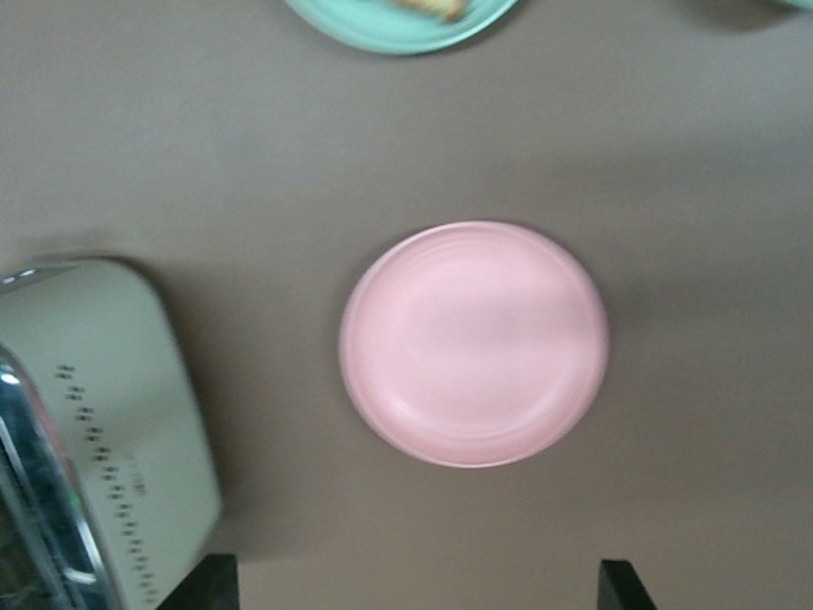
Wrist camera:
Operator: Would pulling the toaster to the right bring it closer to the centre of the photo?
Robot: Yes
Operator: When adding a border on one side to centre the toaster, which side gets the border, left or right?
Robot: Left
